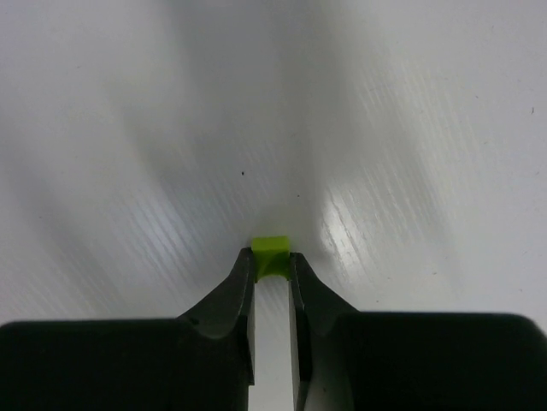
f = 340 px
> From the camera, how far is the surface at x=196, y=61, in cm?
12.5 centimetres
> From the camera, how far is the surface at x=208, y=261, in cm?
15.1 centimetres
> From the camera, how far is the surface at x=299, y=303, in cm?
8.9 centimetres
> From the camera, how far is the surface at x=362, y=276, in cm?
15.5 centimetres
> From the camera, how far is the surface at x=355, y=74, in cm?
12.8 centimetres
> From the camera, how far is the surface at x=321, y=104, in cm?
13.1 centimetres
